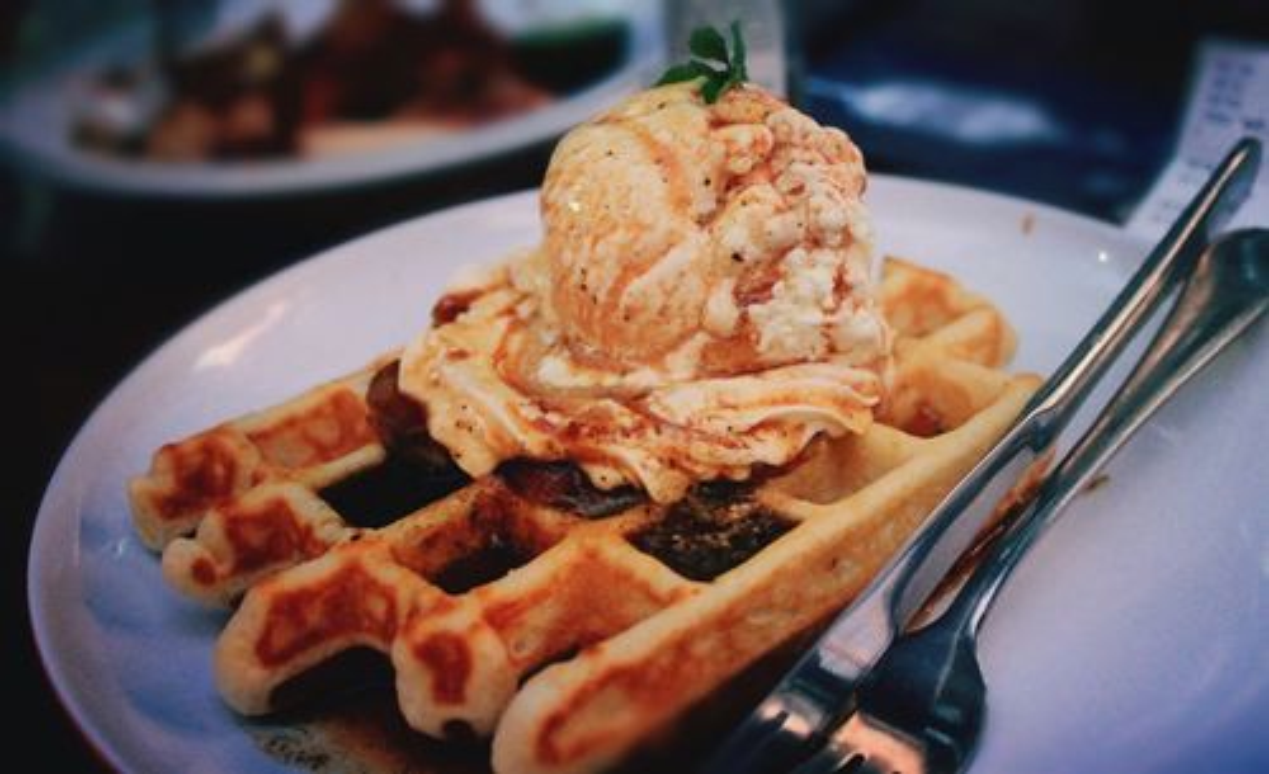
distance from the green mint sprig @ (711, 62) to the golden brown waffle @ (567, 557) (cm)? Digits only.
10.3

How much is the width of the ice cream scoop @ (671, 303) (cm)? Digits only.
6.7

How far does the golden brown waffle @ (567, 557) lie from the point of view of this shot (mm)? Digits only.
320

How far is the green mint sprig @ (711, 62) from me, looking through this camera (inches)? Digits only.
14.4

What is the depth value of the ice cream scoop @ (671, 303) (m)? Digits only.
0.338

